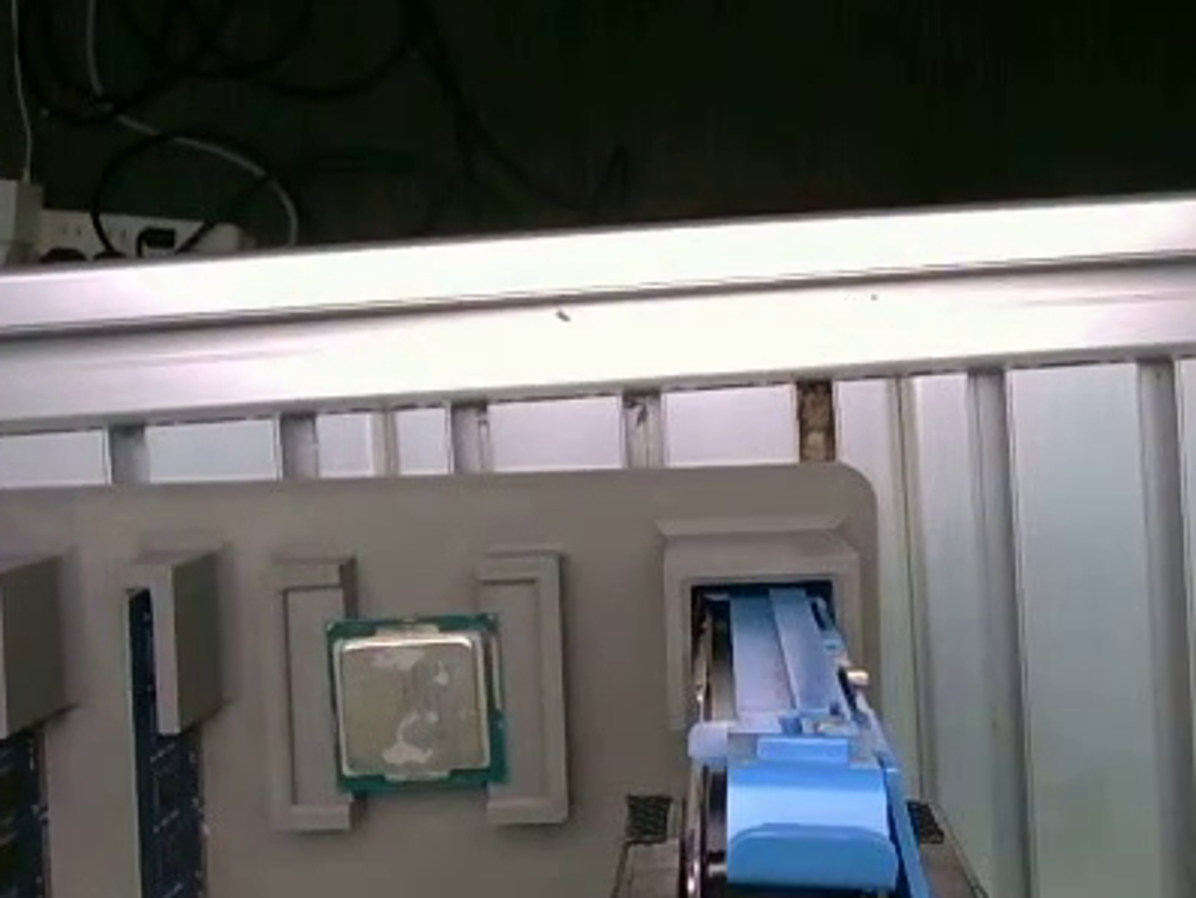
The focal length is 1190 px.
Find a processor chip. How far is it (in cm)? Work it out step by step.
Location: (416, 701)
Endpoints: (333, 707), (498, 695)
Size in the image = √((498 - 333)² + (707 - 695)²) = 165 px
Actual size ≈ 3.6 cm
Depth = focal length × actual size / size in the image = 1190 × 3.6 / 165 = 26.0 cm
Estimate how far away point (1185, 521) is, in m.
0.28
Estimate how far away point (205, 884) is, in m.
0.27
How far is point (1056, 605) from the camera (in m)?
0.28
